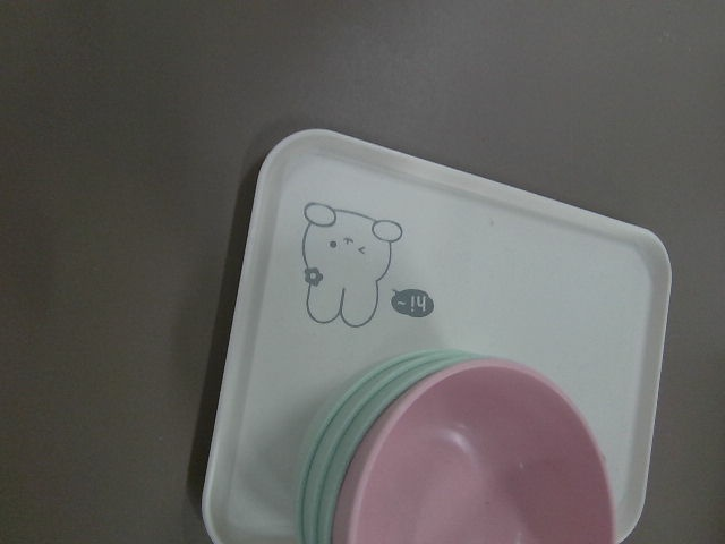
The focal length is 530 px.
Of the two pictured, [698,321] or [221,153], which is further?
[698,321]

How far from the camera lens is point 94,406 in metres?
0.243

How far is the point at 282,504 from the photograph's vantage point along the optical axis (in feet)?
0.910

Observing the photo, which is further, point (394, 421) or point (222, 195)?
point (222, 195)

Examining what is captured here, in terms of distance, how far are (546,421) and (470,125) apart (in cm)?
18.0

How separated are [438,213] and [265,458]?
16.9 centimetres

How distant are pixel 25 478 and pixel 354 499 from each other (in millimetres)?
147

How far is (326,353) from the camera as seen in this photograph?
11.33 inches

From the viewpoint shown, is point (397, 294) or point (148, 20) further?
point (397, 294)

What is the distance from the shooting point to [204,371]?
0.263 meters

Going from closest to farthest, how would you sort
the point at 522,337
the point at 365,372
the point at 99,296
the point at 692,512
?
1. the point at 99,296
2. the point at 365,372
3. the point at 522,337
4. the point at 692,512

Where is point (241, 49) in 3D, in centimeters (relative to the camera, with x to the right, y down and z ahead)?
(-6.2, -11.6, 27.1)

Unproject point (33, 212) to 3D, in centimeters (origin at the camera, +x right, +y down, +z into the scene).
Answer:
(-14.6, -2.8, 23.4)

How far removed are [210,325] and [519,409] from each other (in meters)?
0.162

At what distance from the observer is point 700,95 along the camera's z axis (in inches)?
16.51

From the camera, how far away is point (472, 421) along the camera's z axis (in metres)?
0.283

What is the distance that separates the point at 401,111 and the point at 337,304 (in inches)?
4.70

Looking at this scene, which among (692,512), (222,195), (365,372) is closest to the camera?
(222,195)

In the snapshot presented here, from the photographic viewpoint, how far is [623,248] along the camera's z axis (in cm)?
38.0

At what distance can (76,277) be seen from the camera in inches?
9.46

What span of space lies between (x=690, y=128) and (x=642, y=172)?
2.65 inches

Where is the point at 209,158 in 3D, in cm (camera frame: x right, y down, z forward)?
(-7.7, -5.9, 26.5)

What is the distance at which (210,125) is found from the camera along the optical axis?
26.5 centimetres
